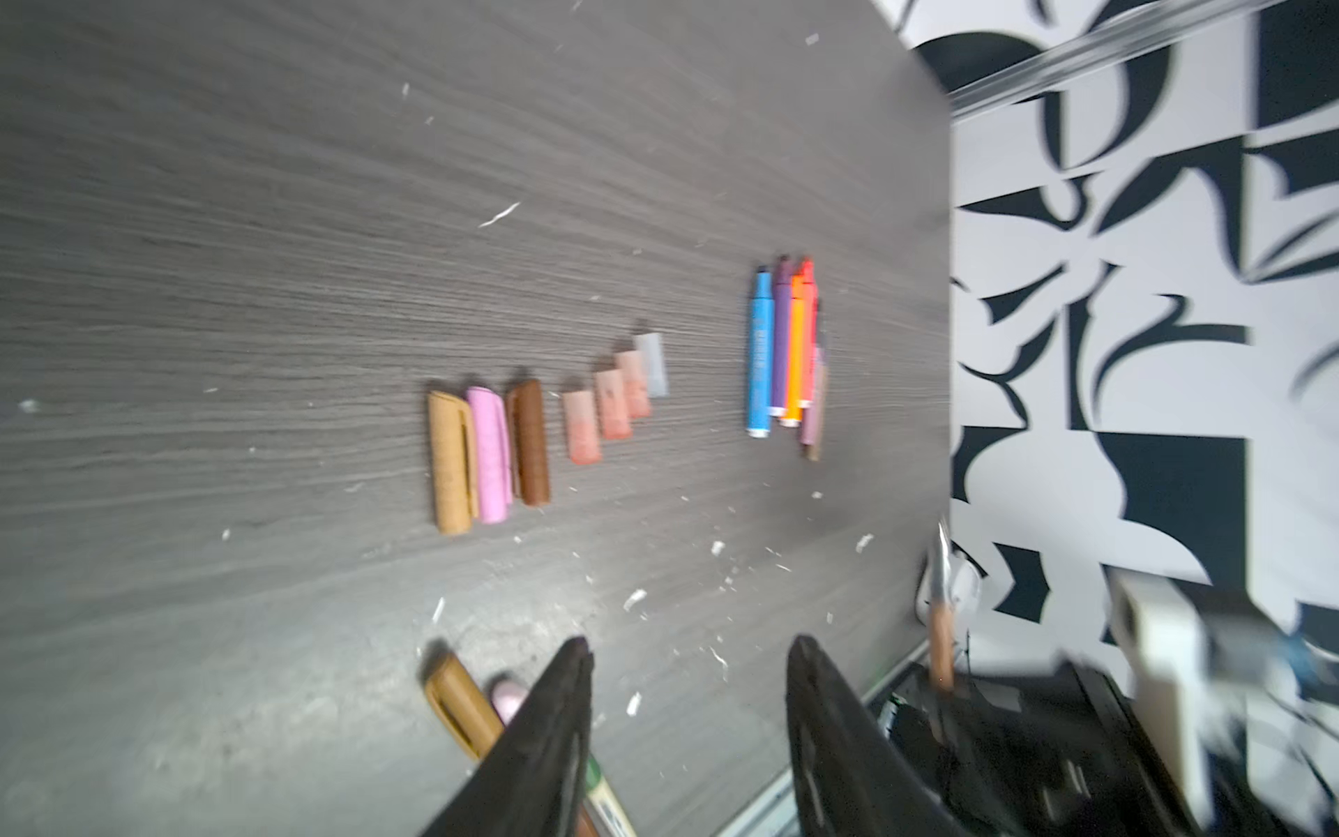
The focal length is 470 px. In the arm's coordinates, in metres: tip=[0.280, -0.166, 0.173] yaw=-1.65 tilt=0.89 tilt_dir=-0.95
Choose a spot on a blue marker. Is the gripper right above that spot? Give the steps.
Blue marker: pixel (760, 335)
Where the gripper would land: (434, 539)
Error right in the image ≈ 0.219 m
Error up in the image ≈ 0.113 m
Image right, in the arm's axes = (cos(yaw), sin(yaw)) = (cos(-1.65), sin(-1.65)) = (-0.079, -0.997)
Image up, in the arm's axes = (-sin(yaw), cos(yaw)) = (0.997, -0.079)
Move = error right · image right + error up · image up = 0.219 · (-0.079, -0.997) + 0.113 · (0.997, -0.079) = (0.095, -0.227) m
New position = tip + move = (0.280, -0.166) + (0.095, -0.227) = (0.375, -0.393) m
Length of the move = √(0.095² + (-0.227)²) = 0.246 m
Lined up (within 0.02 m)? 0.246 ≥ 0.02, so no
